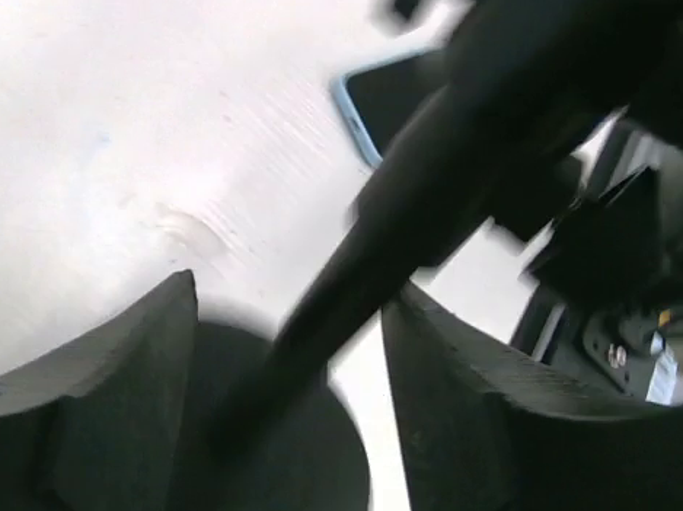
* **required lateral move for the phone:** right
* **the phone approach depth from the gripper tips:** 244 millimetres
